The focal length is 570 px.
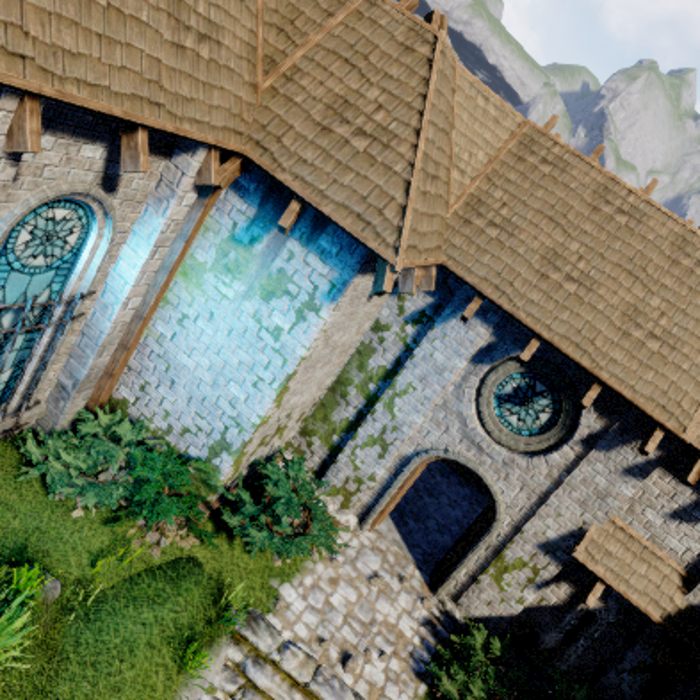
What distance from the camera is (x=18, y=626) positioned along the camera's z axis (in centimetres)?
693

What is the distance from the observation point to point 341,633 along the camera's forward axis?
10.6 m

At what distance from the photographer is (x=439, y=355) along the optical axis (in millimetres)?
11431

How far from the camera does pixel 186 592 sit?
9.27 metres

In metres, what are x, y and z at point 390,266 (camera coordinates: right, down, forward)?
(0.61, -1.22, 8.08)

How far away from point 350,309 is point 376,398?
3107 millimetres

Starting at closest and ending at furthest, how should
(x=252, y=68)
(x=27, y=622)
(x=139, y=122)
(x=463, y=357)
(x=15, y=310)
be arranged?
(x=139, y=122) → (x=27, y=622) → (x=15, y=310) → (x=252, y=68) → (x=463, y=357)

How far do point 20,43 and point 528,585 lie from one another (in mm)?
11841

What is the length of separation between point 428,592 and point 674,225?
9.12m

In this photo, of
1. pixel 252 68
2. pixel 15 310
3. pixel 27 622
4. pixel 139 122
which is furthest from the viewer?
pixel 252 68

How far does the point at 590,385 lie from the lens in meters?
10.3

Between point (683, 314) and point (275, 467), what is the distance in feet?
27.1

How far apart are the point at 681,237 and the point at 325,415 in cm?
822

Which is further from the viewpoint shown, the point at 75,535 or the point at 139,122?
the point at 75,535

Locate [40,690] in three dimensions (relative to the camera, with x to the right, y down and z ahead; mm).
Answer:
(-3619, 3978, 7149)

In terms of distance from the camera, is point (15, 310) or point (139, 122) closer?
point (139, 122)

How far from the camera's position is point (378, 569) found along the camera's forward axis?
12169mm

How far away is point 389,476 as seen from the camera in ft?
40.7

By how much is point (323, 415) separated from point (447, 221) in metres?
5.05

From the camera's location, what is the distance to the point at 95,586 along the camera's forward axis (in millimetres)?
8757

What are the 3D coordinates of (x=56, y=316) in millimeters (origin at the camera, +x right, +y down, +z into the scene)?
(-4335, -532, 8702)

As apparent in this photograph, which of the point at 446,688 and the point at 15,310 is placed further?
the point at 446,688

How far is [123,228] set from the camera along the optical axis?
337 inches
